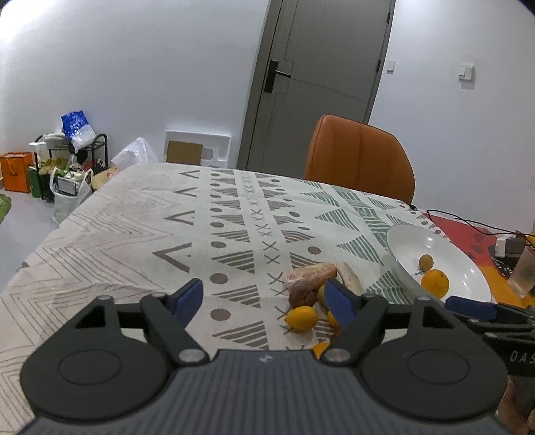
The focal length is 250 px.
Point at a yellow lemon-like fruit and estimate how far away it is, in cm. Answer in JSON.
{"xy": [301, 318], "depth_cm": 20.5}
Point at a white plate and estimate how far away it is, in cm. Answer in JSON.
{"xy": [407, 242], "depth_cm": 35.9}
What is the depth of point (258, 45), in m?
1.29
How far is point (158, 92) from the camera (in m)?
1.37
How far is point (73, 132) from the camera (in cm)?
120.2
